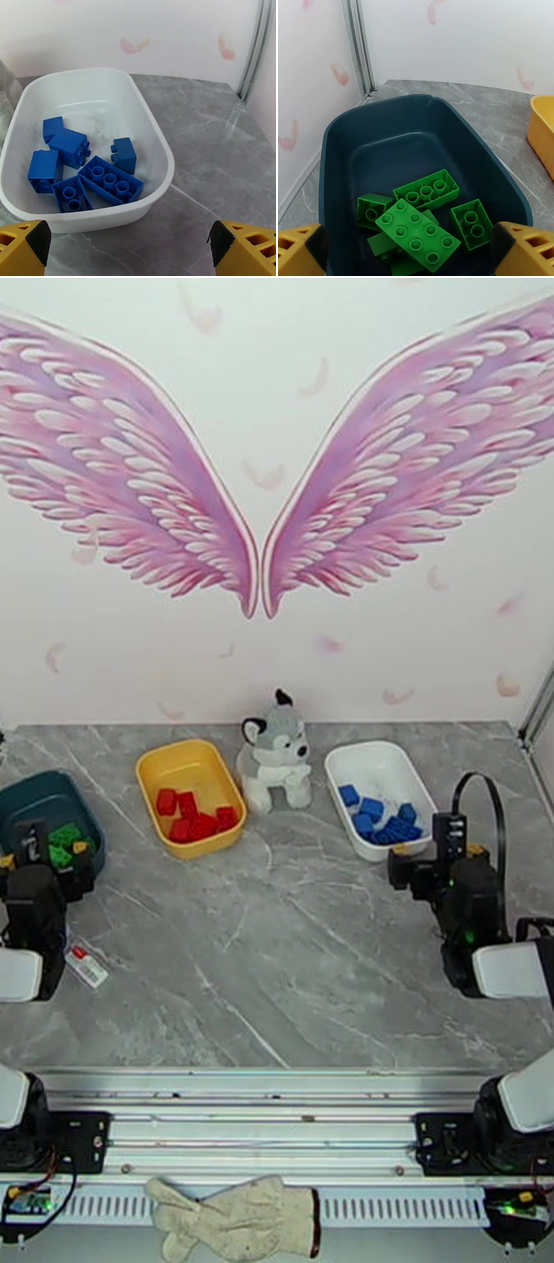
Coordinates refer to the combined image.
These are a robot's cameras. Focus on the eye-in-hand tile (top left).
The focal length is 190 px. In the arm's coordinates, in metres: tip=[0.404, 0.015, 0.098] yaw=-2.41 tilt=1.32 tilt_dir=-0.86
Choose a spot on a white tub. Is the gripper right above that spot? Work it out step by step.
White tub: at (92, 95)
Spot straight below the gripper: (125, 264)
Error right in the picture ~ -0.060 m
Error up in the picture ~ 0.254 m
Picture right, in the arm's axes = (cos(yaw), sin(yaw)) = (cos(-2.41), sin(-2.41)) = (-0.744, -0.668)
Picture up, in the arm's axes = (-sin(yaw), cos(yaw)) = (0.668, -0.744)
Move = error right * picture right + error up * picture up = -0.060 * (-0.744, -0.668) + 0.254 * (0.668, -0.744) = (0.214, -0.149) m
Target = tip + move = (0.404, 0.015) + (0.214, -0.149) = (0.618, -0.134) m
Length of the move = sqrt(0.214**2 + (-0.149)**2) = 0.261 m
Lined up (within 0.02 m)? 0.261 >= 0.02, so no
